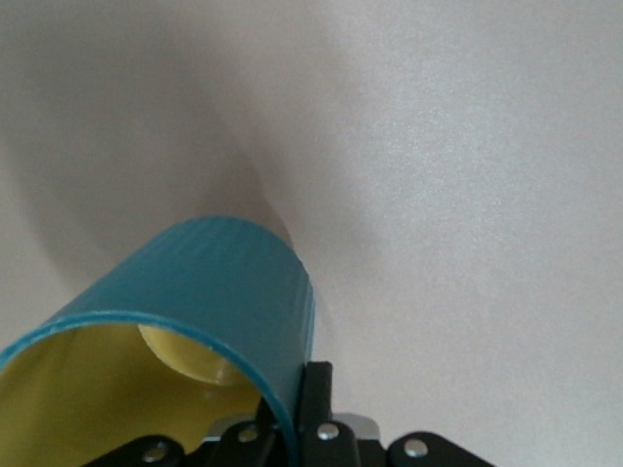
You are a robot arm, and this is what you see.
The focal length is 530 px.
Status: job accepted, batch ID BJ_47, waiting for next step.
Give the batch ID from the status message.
BJ_47
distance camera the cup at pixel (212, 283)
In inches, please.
Around 5.7 inches.
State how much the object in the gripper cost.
I can't tell from the photo.
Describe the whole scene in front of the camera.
A black gripper with metal screws is holding the rim of a cup-like object at the lower left. The object is blue on the outside and yellow on the inside. Behind it is a plain, pale surface with soft shadows.
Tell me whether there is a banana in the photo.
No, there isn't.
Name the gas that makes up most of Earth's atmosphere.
Nitrogen
